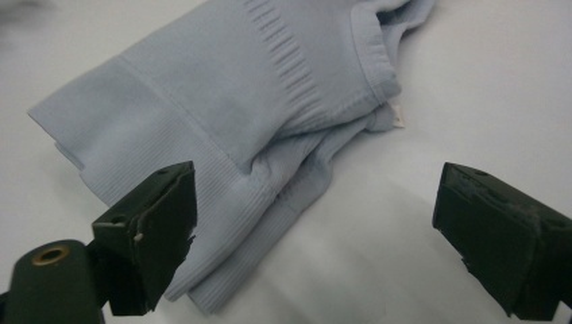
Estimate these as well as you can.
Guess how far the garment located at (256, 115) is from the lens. 14.0 centimeters
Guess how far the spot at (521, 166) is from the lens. 14.9 centimeters
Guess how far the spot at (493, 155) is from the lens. 15.5 centimeters
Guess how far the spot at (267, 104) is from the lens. 14.0 centimeters
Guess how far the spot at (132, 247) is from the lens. 6.2 centimeters
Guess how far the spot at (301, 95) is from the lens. 14.1 centimeters
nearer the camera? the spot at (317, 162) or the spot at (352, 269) The spot at (352, 269)
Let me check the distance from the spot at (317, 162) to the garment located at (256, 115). 4.0 centimeters
